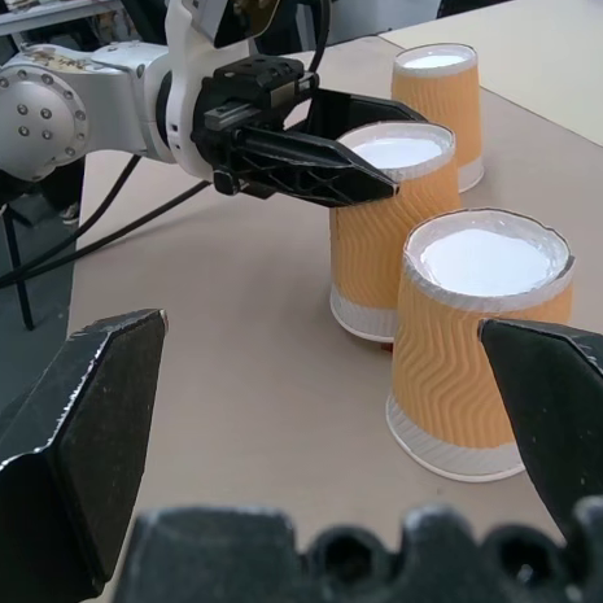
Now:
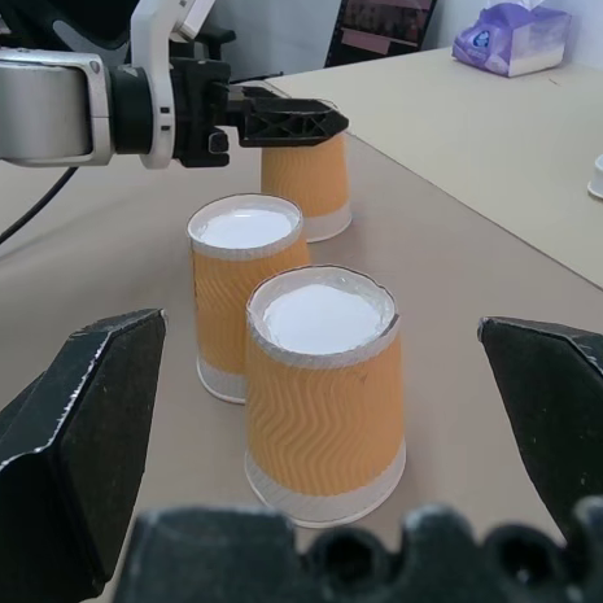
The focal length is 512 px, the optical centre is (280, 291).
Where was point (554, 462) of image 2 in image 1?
on the gripper
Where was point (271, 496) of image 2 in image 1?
[419, 446]
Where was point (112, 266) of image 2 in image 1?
[240, 225]
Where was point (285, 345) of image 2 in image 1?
[449, 287]
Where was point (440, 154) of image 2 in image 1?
[581, 100]
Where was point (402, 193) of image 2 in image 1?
[539, 144]
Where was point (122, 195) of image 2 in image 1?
hidden
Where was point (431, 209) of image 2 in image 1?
[574, 159]
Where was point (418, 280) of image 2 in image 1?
[563, 235]
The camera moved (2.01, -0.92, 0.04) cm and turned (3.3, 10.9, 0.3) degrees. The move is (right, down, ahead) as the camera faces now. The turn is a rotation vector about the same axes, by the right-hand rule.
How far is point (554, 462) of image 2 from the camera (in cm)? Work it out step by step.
In image 1: it moves with the camera, so can't triangulate
Depth ≈ 7.8 cm
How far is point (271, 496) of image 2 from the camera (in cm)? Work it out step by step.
In image 1: (419, 446)
Lens distortion: small
With the camera's turn undone = (419, 446) rotated by (-3.3, -10.9, -0.3) degrees = (321, 473)
Shift in x = 321 - 271 = 50 px
Pixels from centre = 321 - 280 = 41 px
Depth = (focal length · move right - pixels from centre · move ahead) / shift = (512 · 2.01 - 41 · 0.04) / 50 = (1029.12 - 1.64) / 50 = 1027.48 / 50 = 20.5 cm
